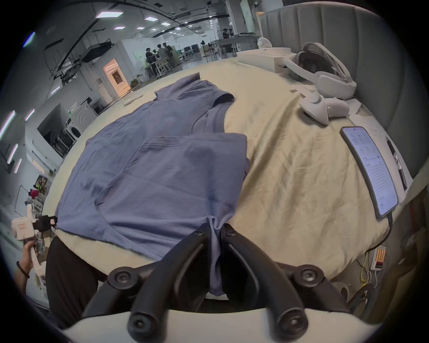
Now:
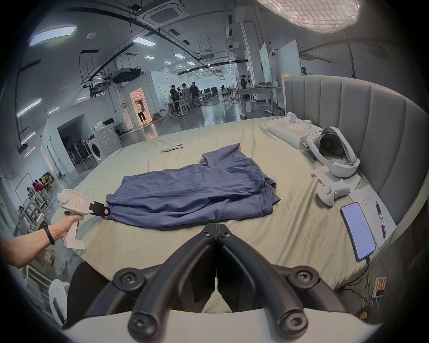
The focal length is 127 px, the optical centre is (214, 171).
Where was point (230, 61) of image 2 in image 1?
[210, 17]
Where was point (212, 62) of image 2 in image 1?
[190, 20]
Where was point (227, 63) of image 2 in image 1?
[207, 19]
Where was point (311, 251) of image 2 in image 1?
[297, 190]
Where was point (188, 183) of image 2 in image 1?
[134, 121]
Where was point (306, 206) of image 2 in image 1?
[282, 119]
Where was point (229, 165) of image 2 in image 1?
[181, 93]
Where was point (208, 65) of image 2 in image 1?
[186, 24]
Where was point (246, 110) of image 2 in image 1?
hidden
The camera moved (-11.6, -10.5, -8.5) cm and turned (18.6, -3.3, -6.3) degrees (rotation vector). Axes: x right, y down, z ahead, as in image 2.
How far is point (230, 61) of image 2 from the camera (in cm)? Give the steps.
In image 1: (210, 17)
Lens distortion: too large to triangulate
Depth by eye ≈ 482.4 cm
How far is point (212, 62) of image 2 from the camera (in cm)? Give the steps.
In image 1: (190, 20)
Lens distortion: too large to triangulate
Depth by eye ≈ 500.7 cm
